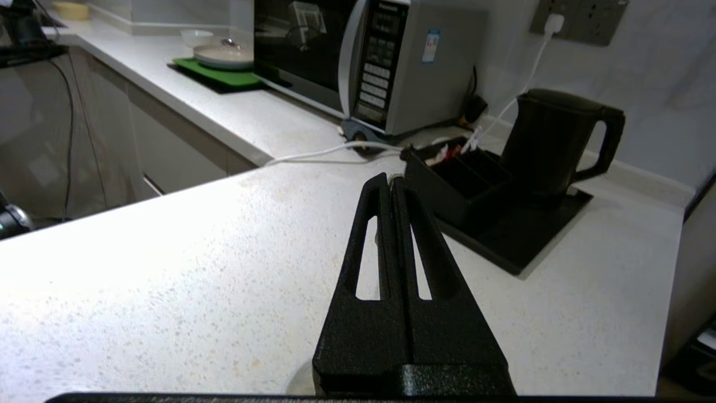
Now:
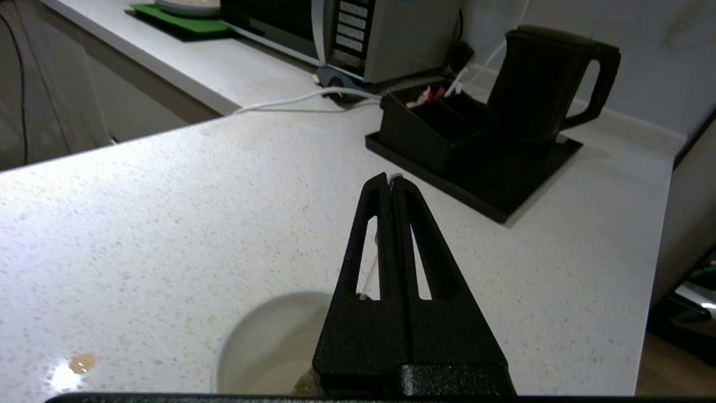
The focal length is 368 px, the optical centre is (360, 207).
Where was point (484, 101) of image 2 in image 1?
[499, 153]
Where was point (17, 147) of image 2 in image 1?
[57, 182]
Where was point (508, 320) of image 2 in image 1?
[523, 371]
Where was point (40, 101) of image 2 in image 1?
[82, 140]
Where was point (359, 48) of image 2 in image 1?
[381, 105]
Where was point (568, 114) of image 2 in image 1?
[578, 169]
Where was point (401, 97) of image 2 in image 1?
[421, 155]
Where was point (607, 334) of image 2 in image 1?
[618, 388]
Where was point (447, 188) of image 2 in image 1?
[464, 240]
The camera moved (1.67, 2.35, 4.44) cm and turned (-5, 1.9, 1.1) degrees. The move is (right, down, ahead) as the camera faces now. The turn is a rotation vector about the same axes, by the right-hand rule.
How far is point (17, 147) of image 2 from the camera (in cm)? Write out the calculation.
In image 1: (57, 182)
Lens distortion: small
Corrected for the turn = (57, 182) rotated by (5, -1.9, -1.1) degrees = (32, 154)
Parallax in x = 32 - 17 = 15 px
Pixels from centre = 32 - 360 = -328 px
Depth = (focal length × move right - pixels from centre × move ahead) / parallax = (368 × 1.67 - (-328) × 4.44) / 15 = (614.56 - (-1456.32)) / 15 = 2070.88 / 15 = 138.1 cm
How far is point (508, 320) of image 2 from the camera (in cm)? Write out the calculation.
In image 1: (523, 371)
Lens distortion: small
Corrected for the turn = (523, 371) rotated by (5, -1.9, -1.1) degrees = (506, 329)
Parallax in y = 329 - 320 = 9 px, too small to triangulate
Depth ≈ 34.3 cm
